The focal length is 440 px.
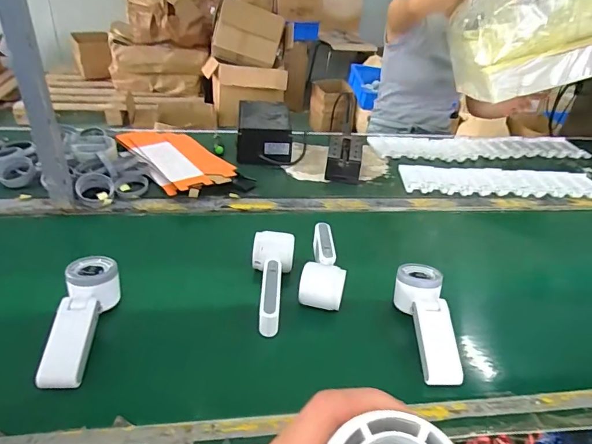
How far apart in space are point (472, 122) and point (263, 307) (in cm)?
233.8

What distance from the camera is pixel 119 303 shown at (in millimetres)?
567

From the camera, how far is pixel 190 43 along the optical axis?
8.813 feet

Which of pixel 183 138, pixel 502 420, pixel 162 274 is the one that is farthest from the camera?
pixel 183 138

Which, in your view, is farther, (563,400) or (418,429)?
(563,400)

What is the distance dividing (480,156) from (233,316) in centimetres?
71.3

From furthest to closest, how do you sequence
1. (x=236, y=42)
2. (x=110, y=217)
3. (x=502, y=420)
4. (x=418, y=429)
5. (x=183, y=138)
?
1. (x=236, y=42)
2. (x=183, y=138)
3. (x=110, y=217)
4. (x=502, y=420)
5. (x=418, y=429)

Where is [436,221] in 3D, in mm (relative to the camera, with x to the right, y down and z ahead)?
(380, -2, 1184)

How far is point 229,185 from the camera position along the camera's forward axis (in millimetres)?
812

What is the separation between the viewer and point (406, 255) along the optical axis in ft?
3.955

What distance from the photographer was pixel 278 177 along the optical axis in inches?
34.65

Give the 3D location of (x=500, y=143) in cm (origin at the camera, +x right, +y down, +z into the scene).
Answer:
(50.6, -19.4, 108.8)

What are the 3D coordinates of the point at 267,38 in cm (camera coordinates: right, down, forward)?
(-17.2, -111.3, 267.1)

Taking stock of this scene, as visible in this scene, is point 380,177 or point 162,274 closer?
point 162,274

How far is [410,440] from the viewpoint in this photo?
171 mm

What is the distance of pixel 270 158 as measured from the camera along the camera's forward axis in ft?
2.983

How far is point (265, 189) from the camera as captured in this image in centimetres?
83.4

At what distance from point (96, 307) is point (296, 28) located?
2.492 m

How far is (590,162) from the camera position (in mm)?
1054

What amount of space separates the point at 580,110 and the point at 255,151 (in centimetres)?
97.9

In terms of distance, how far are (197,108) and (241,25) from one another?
54.3 cm

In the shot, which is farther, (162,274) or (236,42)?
(236,42)

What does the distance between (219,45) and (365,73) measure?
857mm
